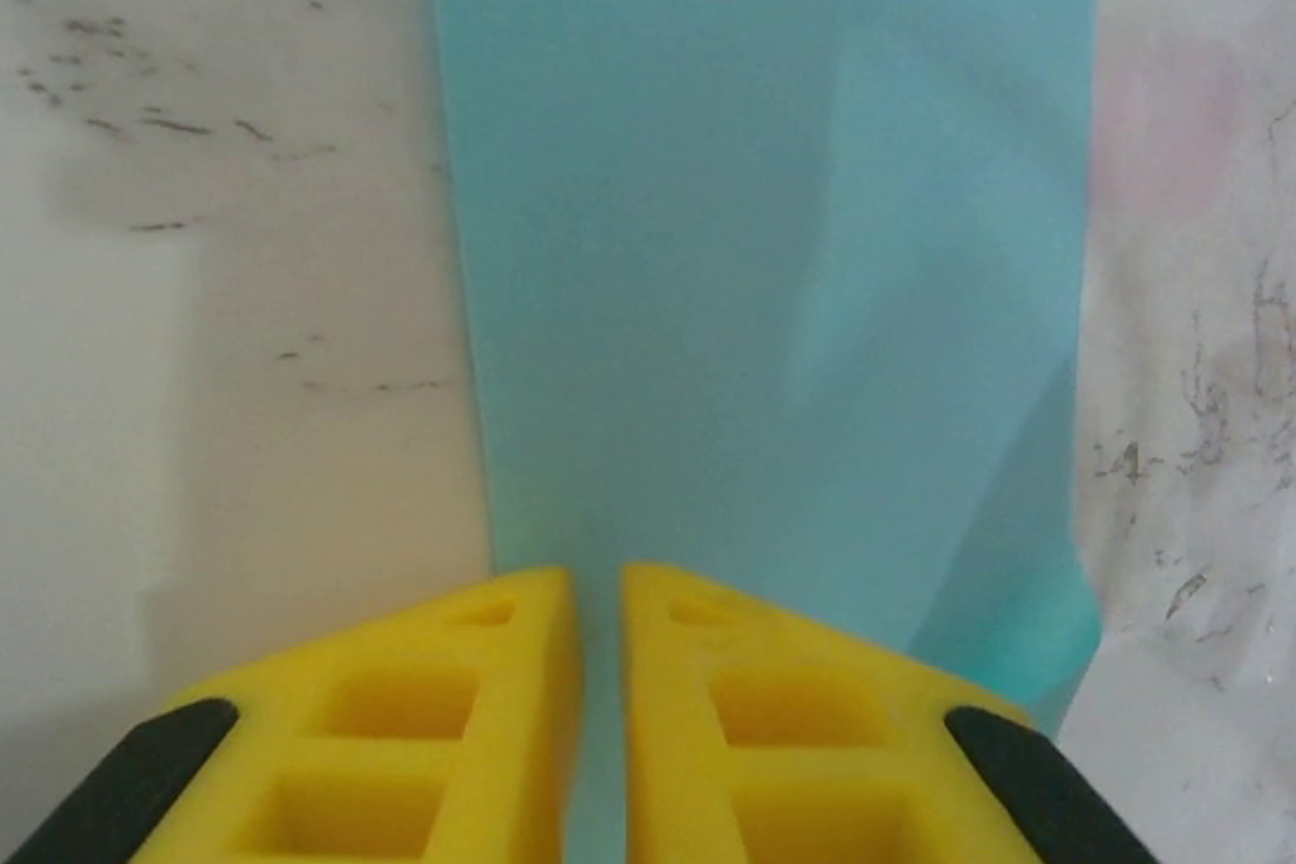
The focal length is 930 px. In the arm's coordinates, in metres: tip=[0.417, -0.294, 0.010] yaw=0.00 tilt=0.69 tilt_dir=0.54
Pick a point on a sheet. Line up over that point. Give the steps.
Sheet: at (775, 232)
Going straight down, the gripper lands at: (591, 609)
Gap right in the picture: about 0.022 m
Gap up in the picture: about 0.038 m
Picture right, in the arm's axes = (cos(yaw), sin(yaw)) = (cos(0.00), sin(0.00)) = (1.000, 0.000)
Picture up, in the arm's axes = (-sin(yaw), cos(yaw)) = (0.000, 1.000)
Move = gap right * picture right + gap up * picture up = 0.022 * (1.000, 0.000) + 0.038 * (0.000, 1.000) = (0.022, 0.038) m
Goal = tip + move = (0.417, -0.294) + (0.022, 0.038) = (0.439, -0.256) m
Length of the move = sqrt(0.022^2 + 0.038^2) = 0.044 m
Already lined up (within 0.02 m)? 0.044 >= 0.02, so no
